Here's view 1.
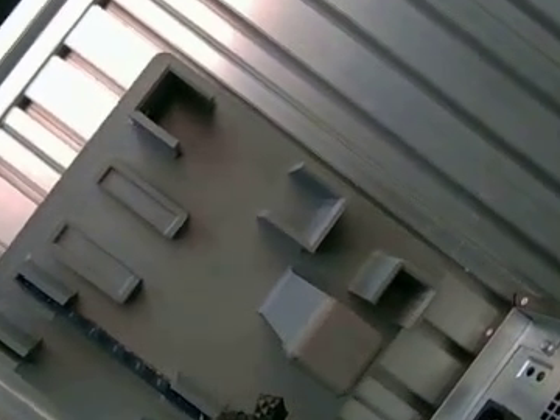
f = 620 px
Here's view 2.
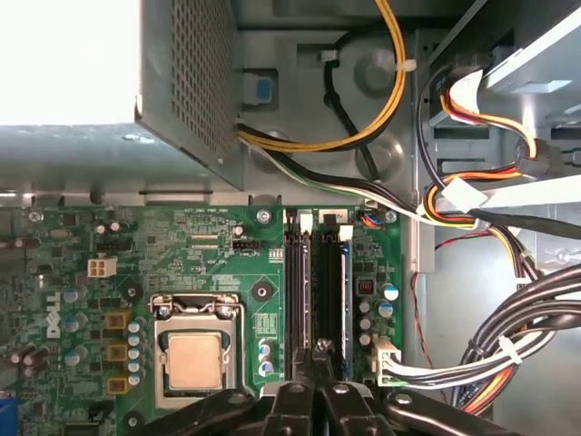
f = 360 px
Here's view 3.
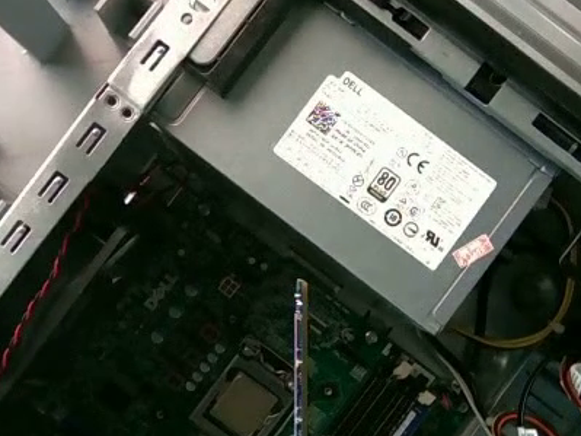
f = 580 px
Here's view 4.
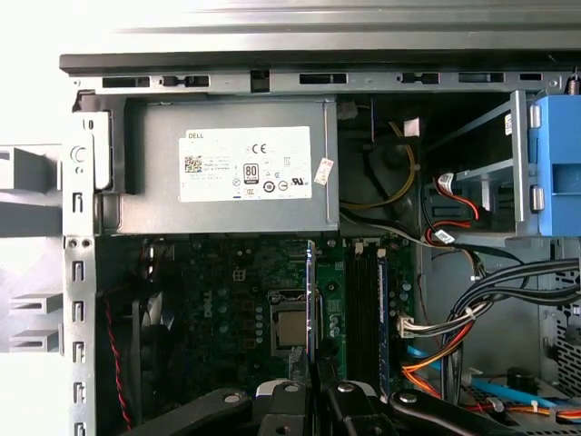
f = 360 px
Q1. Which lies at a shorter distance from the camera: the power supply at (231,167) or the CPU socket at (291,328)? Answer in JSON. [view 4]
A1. {"estimate": "power supply"}

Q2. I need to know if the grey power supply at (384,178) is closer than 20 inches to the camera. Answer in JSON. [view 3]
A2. {"estimate": true}

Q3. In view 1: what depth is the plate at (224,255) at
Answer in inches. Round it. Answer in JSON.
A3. {"estimate_in": 14}

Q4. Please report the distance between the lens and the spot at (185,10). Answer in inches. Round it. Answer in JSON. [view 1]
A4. {"estimate_in": 15}

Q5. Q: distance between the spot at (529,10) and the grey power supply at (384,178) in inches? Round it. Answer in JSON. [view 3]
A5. {"estimate_in": 10}

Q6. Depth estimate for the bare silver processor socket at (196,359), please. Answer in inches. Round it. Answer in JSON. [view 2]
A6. {"estimate_in": 8}

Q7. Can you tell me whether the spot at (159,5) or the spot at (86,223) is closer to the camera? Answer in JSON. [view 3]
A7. {"estimate": "spot at (86,223)"}

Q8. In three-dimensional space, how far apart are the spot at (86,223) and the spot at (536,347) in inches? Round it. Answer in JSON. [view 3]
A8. {"estimate_in": 12}

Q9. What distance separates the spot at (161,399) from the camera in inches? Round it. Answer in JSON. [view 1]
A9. {"estimate_in": 14}

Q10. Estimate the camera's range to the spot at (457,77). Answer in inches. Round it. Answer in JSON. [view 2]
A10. {"estimate_in": 6}

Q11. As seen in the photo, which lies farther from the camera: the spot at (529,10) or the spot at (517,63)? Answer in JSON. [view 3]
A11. {"estimate": "spot at (529,10)"}

